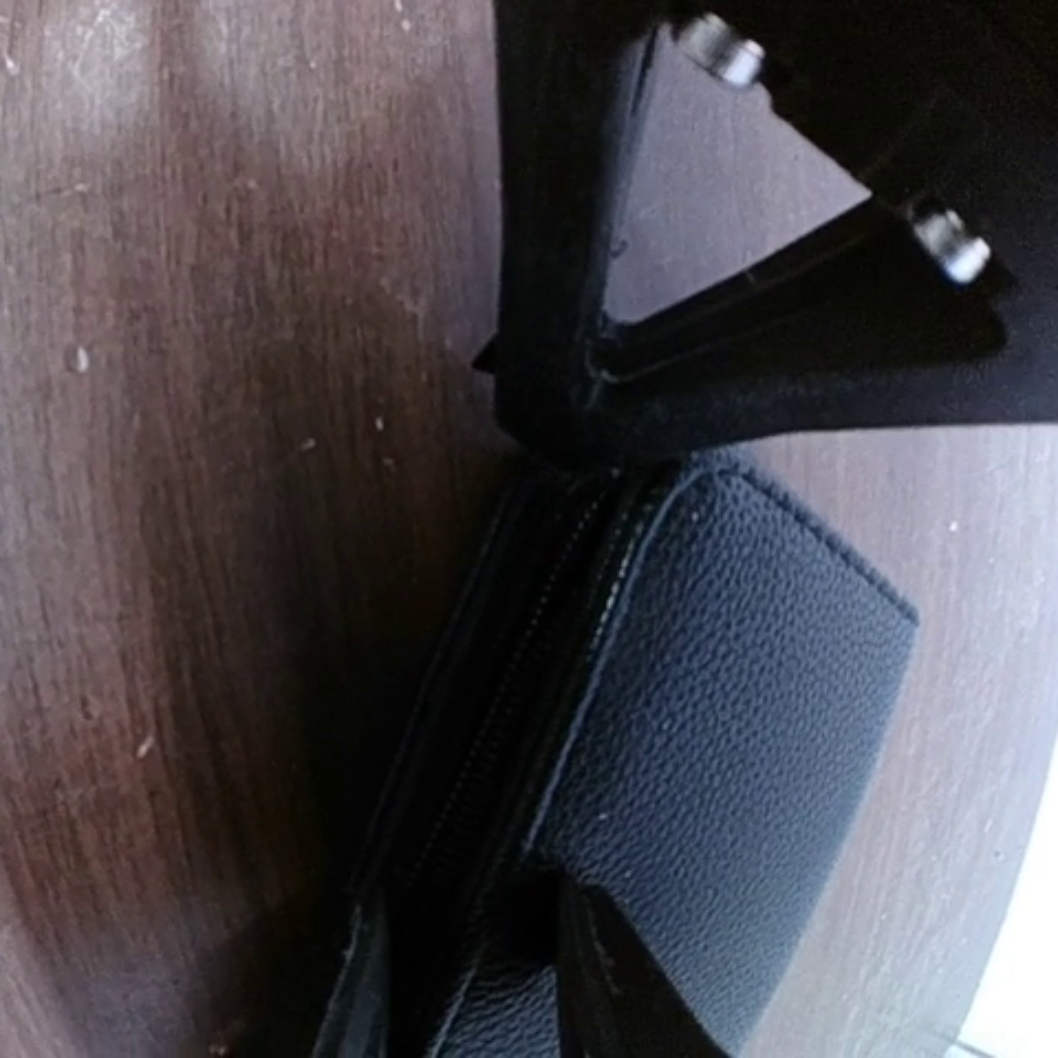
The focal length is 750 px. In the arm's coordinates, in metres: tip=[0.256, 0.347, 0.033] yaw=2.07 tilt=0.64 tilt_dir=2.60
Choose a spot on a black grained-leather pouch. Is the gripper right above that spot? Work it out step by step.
Black grained-leather pouch: at (644, 743)
Going straight down, the gripper lands at: (468, 924)
Offset right in the image: about 0.022 m
Offset up in the image: about 0.024 m
Image right, in the arm's axes = (cos(yaw), sin(yaw)) = (cos(2.07), sin(2.07)) = (-0.479, 0.878)
Image up, in the arm's axes = (-sin(yaw), cos(yaw)) = (-0.878, -0.479)
Move = offset right * image right + offset up * image up = 0.022 * (-0.479, 0.878) + 0.024 * (-0.878, -0.479) = (-0.032, 0.008) m
New position = tip + move = (0.256, 0.347) + (-0.032, 0.008) = (0.224, 0.355) m
Distance to move = sqrt((-0.032)^2 + 0.008^2) = 0.033 m
Lined up (within 0.02 m)? 0.033 >= 0.02, so no
